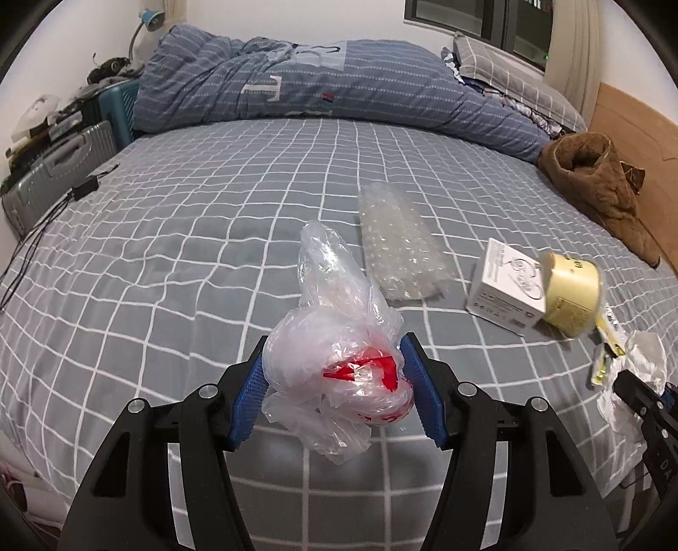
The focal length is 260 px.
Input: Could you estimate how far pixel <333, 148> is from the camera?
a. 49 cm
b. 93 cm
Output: a. 49 cm
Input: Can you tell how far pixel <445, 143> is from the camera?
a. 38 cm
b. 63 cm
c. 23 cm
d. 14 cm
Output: b. 63 cm
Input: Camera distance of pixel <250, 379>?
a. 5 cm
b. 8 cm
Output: b. 8 cm
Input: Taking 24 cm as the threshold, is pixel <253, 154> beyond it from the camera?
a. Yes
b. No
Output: a. Yes
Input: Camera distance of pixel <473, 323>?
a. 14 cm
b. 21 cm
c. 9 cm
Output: b. 21 cm
